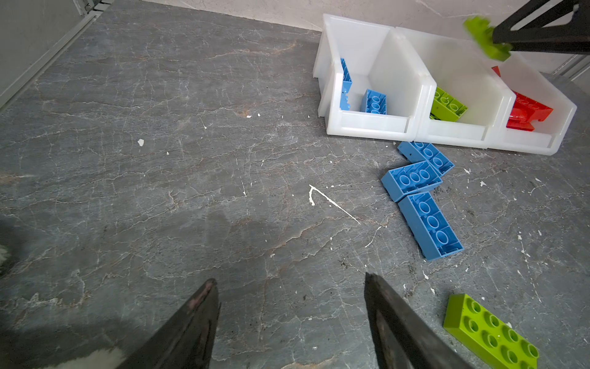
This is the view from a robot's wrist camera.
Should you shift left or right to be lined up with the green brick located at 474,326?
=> Right.
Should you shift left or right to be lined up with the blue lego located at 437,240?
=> Right.
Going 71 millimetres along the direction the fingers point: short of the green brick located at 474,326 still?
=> No.
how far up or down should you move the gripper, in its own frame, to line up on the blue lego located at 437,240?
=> 62 millimetres down.
